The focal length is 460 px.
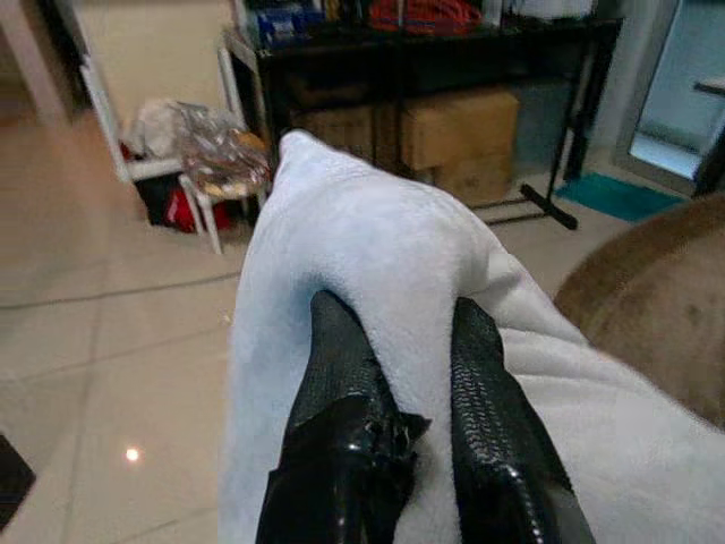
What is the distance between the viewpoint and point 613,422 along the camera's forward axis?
105mm

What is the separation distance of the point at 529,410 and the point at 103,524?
1147mm

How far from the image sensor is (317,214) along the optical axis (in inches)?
3.75

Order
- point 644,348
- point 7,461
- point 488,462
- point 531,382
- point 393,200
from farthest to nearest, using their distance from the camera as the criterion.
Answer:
point 7,461, point 644,348, point 531,382, point 393,200, point 488,462

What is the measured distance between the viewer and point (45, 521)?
37.18 inches

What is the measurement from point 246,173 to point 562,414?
1547 millimetres

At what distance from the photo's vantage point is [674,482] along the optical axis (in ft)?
0.309

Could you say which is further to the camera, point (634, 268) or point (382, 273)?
point (634, 268)

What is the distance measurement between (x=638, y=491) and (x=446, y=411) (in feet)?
0.196

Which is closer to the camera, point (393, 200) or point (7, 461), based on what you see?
point (393, 200)

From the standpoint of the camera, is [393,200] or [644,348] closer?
[393,200]

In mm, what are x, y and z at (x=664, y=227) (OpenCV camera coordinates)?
(377, -53, 581)

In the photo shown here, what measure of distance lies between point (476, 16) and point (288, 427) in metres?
1.604

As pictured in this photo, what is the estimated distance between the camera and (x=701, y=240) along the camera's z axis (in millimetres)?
545

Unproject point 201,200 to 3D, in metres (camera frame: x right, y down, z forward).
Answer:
(-0.564, -0.236, 1.570)

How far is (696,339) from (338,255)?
61.4 centimetres

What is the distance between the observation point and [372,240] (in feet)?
0.255

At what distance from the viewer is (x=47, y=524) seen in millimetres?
940

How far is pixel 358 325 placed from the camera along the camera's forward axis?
0.070 meters

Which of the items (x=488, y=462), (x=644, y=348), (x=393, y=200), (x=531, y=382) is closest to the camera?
(x=488, y=462)

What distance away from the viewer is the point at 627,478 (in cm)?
9.4

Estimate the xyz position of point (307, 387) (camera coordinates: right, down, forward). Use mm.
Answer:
(-8, 17, 65)

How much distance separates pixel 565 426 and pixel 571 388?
1.4 cm
